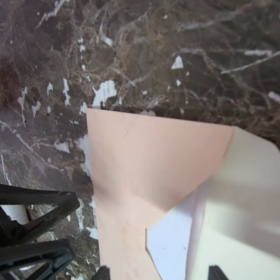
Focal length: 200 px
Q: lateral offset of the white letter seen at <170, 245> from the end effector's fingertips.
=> 10 millimeters right, more or less.
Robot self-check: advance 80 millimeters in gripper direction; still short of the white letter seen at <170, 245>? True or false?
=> False.
